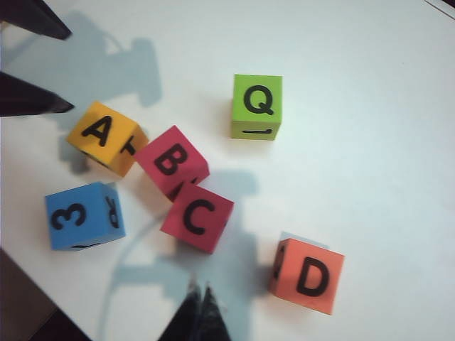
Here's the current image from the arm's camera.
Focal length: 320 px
**Question:** Give your best guess for how wide the red block at (196, 219) is.
**Answer:** 50 mm

**Question:** How wide must the gripper open to fit around the lime-green cube?
**Answer:** 48 mm

**Question:** What is the distance between the camera and the red block at (196, 219)?
**Answer:** 291 mm

